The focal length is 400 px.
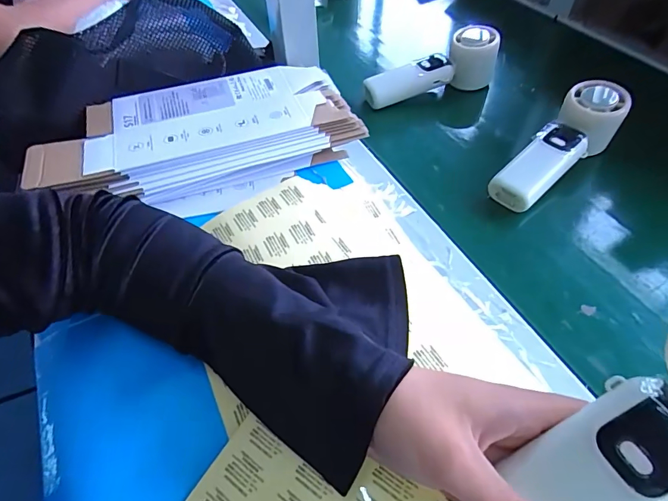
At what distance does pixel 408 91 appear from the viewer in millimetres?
482

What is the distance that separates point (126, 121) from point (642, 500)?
451 millimetres

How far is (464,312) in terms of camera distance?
0.306 m

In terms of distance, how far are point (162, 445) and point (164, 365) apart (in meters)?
0.055

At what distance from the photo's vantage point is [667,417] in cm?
15.8

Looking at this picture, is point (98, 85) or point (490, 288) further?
point (98, 85)

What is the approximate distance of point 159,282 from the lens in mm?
248

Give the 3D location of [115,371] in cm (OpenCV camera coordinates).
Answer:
(-15.8, 8.8, 29.2)

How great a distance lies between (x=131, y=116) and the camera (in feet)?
1.271

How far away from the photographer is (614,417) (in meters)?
0.169

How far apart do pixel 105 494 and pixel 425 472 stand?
0.194 metres

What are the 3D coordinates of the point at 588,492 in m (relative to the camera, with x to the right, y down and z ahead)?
(0.105, 0.100, 0.166)

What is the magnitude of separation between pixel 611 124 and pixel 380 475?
39.0 centimetres

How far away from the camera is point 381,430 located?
7.26 inches

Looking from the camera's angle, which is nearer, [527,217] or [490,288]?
[490,288]

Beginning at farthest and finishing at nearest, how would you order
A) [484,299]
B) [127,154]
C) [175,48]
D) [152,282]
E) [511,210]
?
1. [175,48]
2. [511,210]
3. [127,154]
4. [484,299]
5. [152,282]

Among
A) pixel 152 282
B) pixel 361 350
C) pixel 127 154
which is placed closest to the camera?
pixel 361 350

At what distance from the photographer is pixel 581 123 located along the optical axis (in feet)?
1.303

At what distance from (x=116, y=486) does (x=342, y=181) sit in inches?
11.49

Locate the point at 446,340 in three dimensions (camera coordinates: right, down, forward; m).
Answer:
(0.078, 0.063, 0.282)

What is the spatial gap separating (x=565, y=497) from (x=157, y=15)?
21.59 inches

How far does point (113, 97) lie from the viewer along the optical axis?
0.410 metres

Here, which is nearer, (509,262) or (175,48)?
(509,262)
